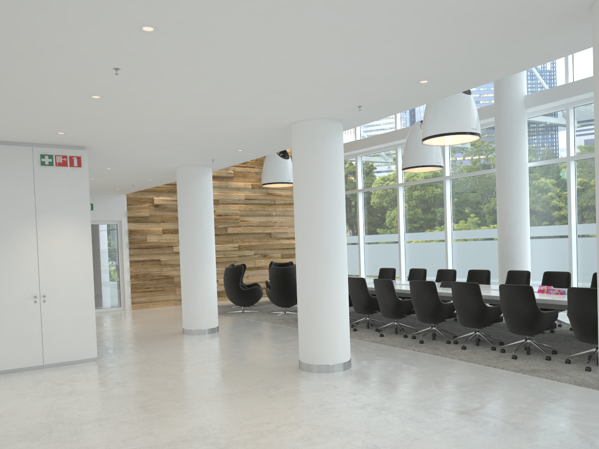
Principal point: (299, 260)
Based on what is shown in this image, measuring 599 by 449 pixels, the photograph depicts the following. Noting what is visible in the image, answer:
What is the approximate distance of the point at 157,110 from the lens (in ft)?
18.5

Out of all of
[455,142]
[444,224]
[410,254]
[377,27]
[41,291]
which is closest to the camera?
[377,27]

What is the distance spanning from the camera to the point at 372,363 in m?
6.77

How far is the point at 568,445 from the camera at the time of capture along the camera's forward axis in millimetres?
3893

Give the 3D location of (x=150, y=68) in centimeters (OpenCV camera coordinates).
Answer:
(-125, -161, 433)

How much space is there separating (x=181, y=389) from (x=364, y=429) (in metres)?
2.38

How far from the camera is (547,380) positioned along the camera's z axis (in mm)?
5684

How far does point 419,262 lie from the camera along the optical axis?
14273mm

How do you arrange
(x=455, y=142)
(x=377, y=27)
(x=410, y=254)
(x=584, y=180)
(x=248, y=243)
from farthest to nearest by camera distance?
1. (x=248, y=243)
2. (x=410, y=254)
3. (x=584, y=180)
4. (x=455, y=142)
5. (x=377, y=27)

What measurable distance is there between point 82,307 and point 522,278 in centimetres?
739

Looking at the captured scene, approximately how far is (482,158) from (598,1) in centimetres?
960

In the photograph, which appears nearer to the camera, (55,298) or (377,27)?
(377,27)

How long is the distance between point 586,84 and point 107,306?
39.8 feet

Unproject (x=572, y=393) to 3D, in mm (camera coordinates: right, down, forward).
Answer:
(2718, 1329, 5167)

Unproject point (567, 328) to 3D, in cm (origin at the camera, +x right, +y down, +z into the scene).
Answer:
(451, 115, 875)

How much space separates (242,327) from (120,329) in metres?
2.52

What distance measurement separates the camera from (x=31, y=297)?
278 inches

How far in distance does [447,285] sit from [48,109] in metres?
6.80

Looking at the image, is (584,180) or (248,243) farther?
(248,243)

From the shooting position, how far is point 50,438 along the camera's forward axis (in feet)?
14.6

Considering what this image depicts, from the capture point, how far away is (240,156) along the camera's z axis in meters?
8.70

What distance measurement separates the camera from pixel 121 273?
13.9 meters

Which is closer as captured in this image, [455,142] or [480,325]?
[480,325]
